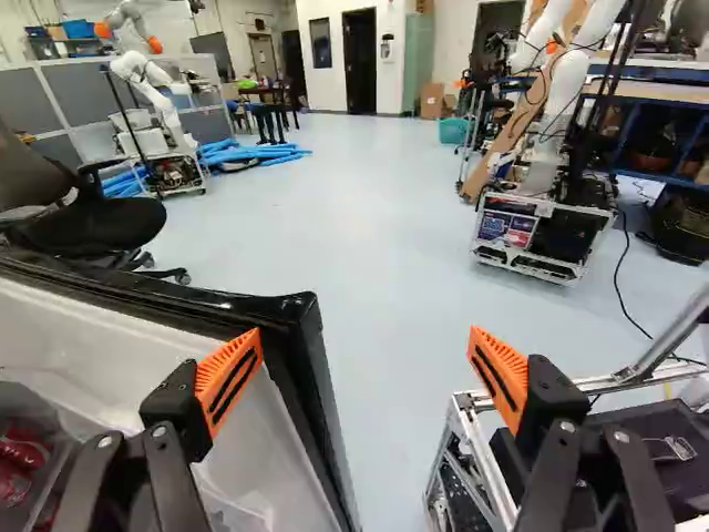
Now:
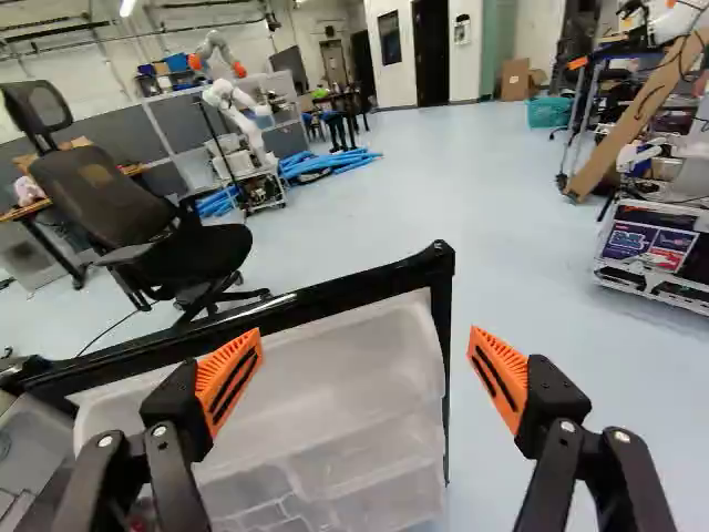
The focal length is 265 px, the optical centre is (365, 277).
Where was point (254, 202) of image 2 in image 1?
[167, 185]
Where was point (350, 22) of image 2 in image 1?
[281, 20]
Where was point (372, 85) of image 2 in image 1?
[303, 86]
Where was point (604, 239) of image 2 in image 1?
[479, 225]
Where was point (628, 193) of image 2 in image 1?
[493, 188]
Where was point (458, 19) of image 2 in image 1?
[384, 37]
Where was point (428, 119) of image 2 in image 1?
[356, 125]
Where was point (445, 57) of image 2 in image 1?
[373, 70]
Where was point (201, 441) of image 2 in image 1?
on the gripper
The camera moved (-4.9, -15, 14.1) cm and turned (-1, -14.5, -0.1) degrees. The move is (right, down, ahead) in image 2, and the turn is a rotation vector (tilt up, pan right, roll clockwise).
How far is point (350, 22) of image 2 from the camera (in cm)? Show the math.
Same point in image 1: (281, 20)
Lens distortion: too large to triangulate
Depth by eye ~ 700.2 cm
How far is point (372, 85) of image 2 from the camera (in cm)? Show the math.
Same point in image 1: (303, 86)
Lens distortion: small
Without the rotation = (303, 86) rotated by (1, 14.5, 0.1) degrees = (371, 84)
Shift in x = 371 - 372 = -1 px, too small to triangulate
Depth by eye ~ 741.6 cm
